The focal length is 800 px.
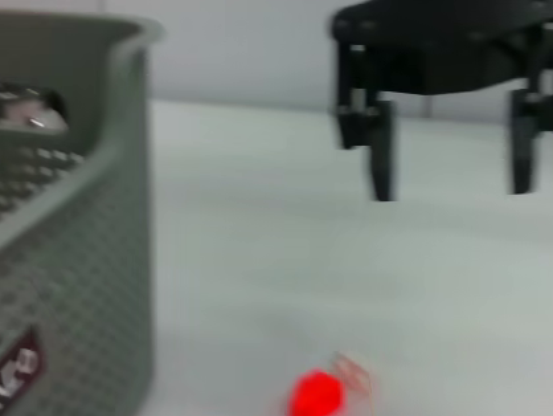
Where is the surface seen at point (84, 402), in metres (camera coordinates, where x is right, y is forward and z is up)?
(-0.079, 0.327, -0.080)

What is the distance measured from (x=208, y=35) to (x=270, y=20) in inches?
3.00

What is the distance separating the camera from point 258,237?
60.9 centimetres

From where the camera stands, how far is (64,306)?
0.304 meters

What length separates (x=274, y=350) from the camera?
46.7cm

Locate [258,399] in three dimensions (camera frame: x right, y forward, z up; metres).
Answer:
(-0.009, 0.424, -0.102)

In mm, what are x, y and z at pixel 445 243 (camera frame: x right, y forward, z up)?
(126, 601, -26)

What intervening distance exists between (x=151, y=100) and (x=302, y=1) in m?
0.210

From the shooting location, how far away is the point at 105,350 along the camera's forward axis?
0.346m

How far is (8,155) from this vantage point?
0.442 m

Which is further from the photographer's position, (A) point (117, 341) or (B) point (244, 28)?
(B) point (244, 28)

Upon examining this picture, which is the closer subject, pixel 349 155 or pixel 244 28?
pixel 349 155

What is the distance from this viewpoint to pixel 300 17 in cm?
90.4

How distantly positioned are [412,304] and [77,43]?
0.853 ft

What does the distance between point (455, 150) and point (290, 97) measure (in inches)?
9.01

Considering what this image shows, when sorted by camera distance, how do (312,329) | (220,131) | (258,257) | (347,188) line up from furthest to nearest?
(220,131) > (347,188) > (258,257) > (312,329)

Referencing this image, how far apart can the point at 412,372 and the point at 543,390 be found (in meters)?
0.069

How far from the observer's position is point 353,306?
0.514 metres

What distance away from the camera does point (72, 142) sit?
428mm

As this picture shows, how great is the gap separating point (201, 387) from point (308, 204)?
10.45 inches

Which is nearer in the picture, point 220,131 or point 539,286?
point 539,286

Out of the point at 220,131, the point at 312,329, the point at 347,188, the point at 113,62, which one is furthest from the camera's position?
the point at 220,131

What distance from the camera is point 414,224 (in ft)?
2.074
